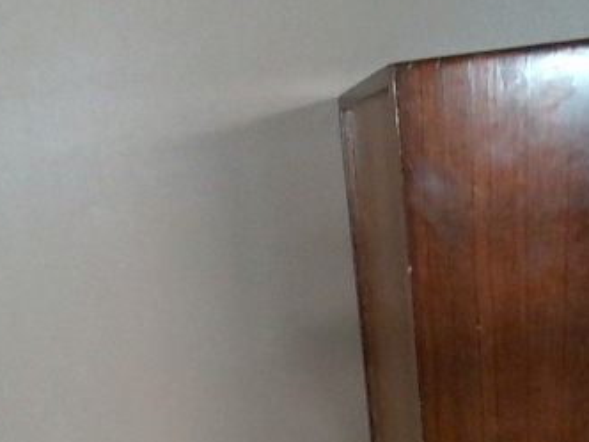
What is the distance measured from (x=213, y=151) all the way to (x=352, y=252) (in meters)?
0.146

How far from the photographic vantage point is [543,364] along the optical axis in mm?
402

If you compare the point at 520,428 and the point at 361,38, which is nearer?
the point at 520,428

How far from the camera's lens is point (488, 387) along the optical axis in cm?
40.0

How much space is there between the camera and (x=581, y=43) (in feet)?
1.291

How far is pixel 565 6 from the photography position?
1.965ft

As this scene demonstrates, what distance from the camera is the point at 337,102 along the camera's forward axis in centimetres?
59.0

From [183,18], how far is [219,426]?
1.156 ft

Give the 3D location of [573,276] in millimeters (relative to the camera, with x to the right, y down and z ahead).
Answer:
(156, 32, 399)

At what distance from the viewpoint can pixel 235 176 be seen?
0.588 meters

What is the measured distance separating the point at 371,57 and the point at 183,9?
159 millimetres

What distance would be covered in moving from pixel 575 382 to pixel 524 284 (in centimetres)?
6.7

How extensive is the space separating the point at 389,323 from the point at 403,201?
0.354 ft

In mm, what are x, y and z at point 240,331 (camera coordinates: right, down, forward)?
(-48, 97, 598)

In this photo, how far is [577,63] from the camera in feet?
1.282

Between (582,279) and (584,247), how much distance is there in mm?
18

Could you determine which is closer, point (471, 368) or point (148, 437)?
point (471, 368)

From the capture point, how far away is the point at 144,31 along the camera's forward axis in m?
0.574

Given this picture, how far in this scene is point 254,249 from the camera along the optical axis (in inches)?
23.39

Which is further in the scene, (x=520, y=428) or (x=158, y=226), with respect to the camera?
(x=158, y=226)

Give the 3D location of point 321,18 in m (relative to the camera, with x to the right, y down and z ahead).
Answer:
(0.021, -0.164, 0.584)
